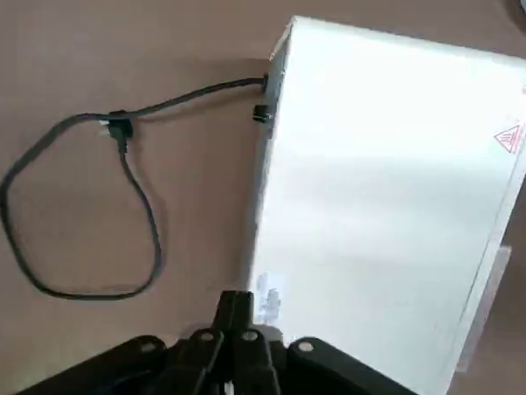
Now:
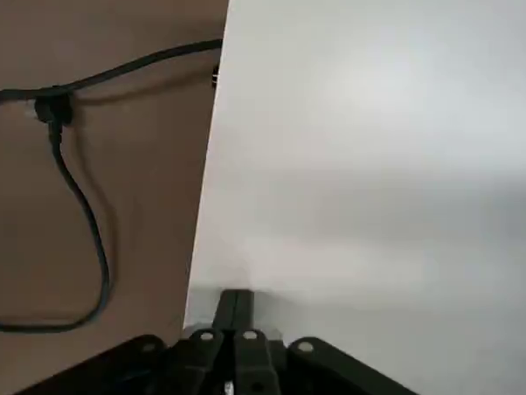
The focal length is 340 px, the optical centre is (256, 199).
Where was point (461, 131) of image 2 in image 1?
[413, 159]
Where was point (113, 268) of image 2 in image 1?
[163, 249]
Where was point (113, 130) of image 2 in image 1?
[164, 142]
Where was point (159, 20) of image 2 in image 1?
[201, 58]
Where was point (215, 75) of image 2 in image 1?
[244, 100]
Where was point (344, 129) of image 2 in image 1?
[347, 159]
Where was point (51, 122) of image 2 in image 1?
[120, 139]
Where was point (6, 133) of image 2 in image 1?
[81, 145]
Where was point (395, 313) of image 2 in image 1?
[377, 265]
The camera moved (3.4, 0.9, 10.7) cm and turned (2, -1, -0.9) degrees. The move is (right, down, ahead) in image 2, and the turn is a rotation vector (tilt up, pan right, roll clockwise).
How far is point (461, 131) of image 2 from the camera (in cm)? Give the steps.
In image 1: (413, 159)
Lens distortion: small
With the camera's turn undone = (413, 159) rotated by (-2, 1, 0.9) degrees = (420, 173)
Disparity in y = 173 - 131 = 42 px
Pixels from centre = 173 - 199 = -26 px
Depth = (focal length · move down - pixels from centre · move ahead) / disparity = (340 · 0.9 - (-26) · 10.7) / 42 = (306 - (-278.2)) / 42 = 584.2 / 42 = 13.9 cm
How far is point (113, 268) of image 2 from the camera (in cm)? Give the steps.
In image 1: (163, 249)
Lens distortion: small
With the camera's turn undone = (163, 249) rotated by (-2, 1, 0.9) degrees = (168, 260)
Disparity in x = 168 - 113 = 55 px
Pixels from centre = 168 - 256 = -88 px
Depth = (focal length · move right - pixels from centre · move ahead) / disparity = (340 · 3.4 - (-88) · 10.7) / 55 = (1156 - (-941.6)) / 55 = 2097.6 / 55 = 38.1 cm
